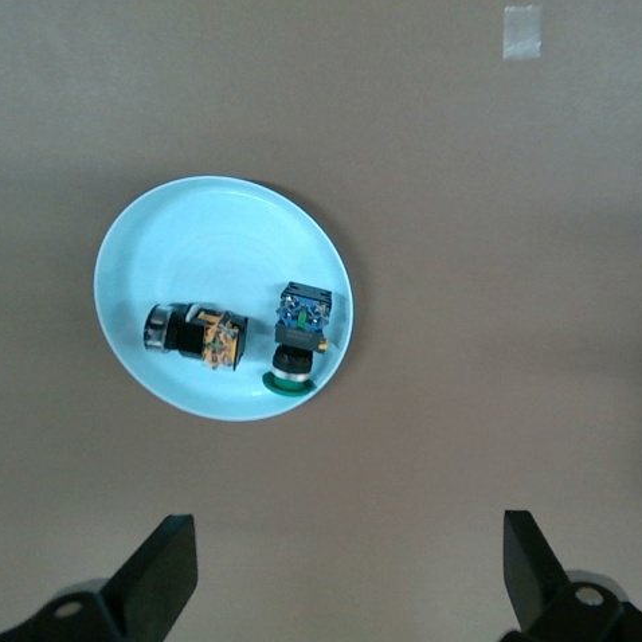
**In gripper terms, how much left/right and up/down until the tool tip points at the light blue plate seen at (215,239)? I need it in centimeters. Format: JSON Use signs: + is right and up.**
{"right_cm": -11.3, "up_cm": 10.5}

**How far must the jaws travel forward to reach the level of the light blue plate? I need it in centimeters. Format: JSON**
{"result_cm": 22.0}

